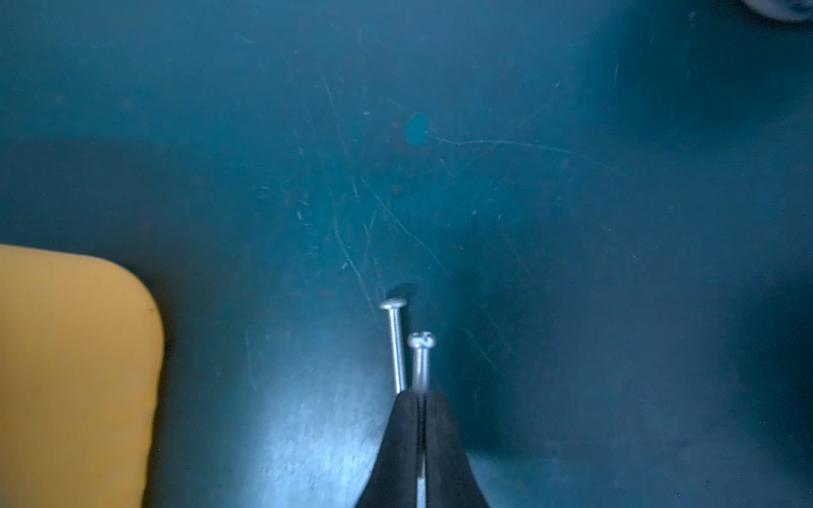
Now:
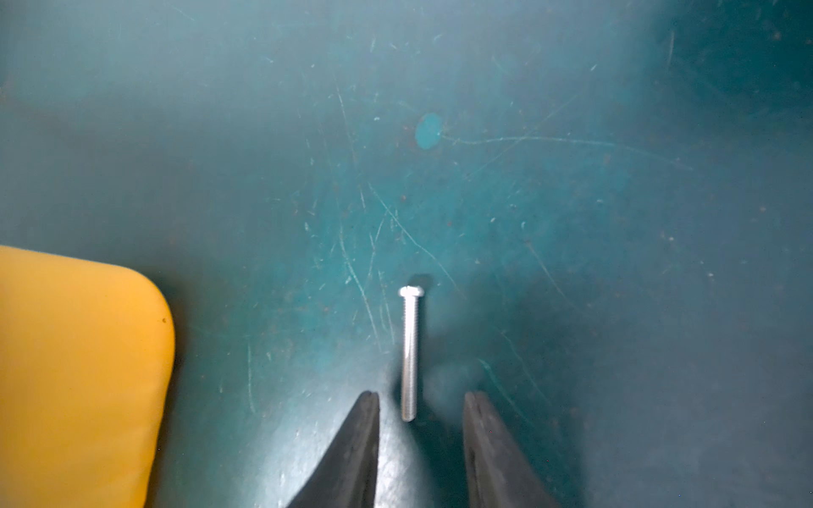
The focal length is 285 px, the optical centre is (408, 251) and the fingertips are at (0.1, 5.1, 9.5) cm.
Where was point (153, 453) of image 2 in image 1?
[150, 437]
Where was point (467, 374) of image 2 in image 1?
[453, 340]
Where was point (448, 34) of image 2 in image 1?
[432, 36]
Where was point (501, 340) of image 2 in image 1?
[481, 313]
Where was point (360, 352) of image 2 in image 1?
[359, 329]
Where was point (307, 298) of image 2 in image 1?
[304, 283]
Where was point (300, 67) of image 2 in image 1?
[284, 54]
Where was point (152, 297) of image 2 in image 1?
[134, 288]
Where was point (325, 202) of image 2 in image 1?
[317, 192]
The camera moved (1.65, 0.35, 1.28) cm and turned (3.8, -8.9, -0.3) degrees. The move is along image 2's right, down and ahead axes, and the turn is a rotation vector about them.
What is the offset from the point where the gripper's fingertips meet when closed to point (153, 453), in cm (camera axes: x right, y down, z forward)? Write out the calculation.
Same point in image 1: (150, 437)
Lens distortion: small
Without the rotation = (150, 437) rotated by (-3.8, 8.9, 0.3) degrees = (212, 440)
Shift in x = 212 - 153 = 59 px
Pixels from centre = 212 - 408 = -196 px
Depth = (focal length * move right - pixels from centre * move ahead) / shift = (285 * 1.65 - (-196) * 1.28) / 59 = (470.25 - (-250.88)) / 59 = 721.13 / 59 = 12.2 cm
Right of the camera: about -11.0 cm
Down from the camera: about 8.1 cm
Offset = (right, down, depth) - fingertips = (-11.0, 8.1, 12.2) - (0.1, 5.1, 9.5) = (-11.1, 3.0, 2.7) cm
Between the fingers? no
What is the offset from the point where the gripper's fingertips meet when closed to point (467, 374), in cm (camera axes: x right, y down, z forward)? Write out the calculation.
Same point in image 1: (453, 340)
Lens distortion: small
Without the rotation = (453, 340) rotated by (-3.8, 8.9, 0.3) degrees = (501, 366)
Shift in x = 501 - 467 = 34 px
Pixels from centre = 501 - 408 = 93 px
Depth = (focal length * move right - pixels from centre * move ahead) / shift = (285 * 1.65 - 93 * 1.28) / 34 = (470.25 - 119.04) / 34 = 351.21 / 34 = 10.3 cm
Right of the camera: about 2.2 cm
Down from the camera: about 4.1 cm
Offset = (right, down, depth) - fingertips = (2.2, 4.1, 10.3) - (0.1, 5.1, 9.5) = (2.1, -1.0, 0.8) cm
Between the fingers? maybe
